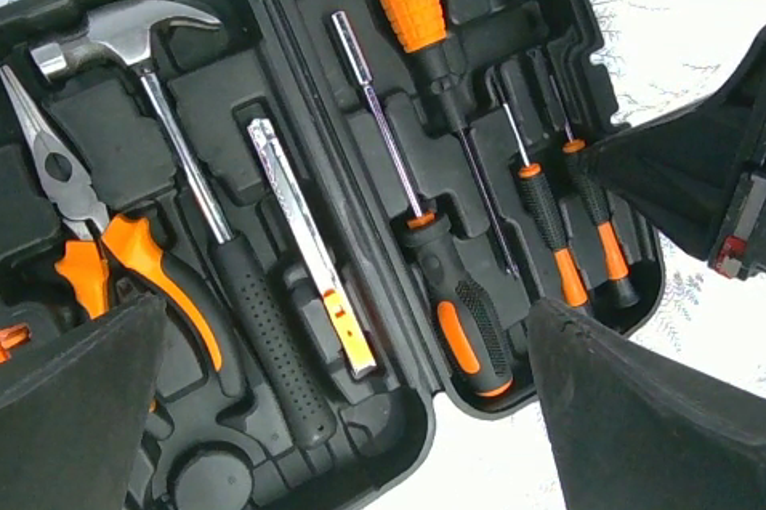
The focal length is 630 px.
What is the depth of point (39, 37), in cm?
24.1
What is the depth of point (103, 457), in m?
0.113
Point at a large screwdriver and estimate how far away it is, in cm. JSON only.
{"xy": [463, 310], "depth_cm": 29.7}
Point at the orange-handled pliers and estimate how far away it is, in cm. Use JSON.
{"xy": [122, 238], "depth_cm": 25.1}
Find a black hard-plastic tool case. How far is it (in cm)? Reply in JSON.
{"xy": [225, 494], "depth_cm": 28.1}
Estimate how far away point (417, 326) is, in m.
0.294
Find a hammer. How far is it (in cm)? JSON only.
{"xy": [119, 29], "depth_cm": 24.5}
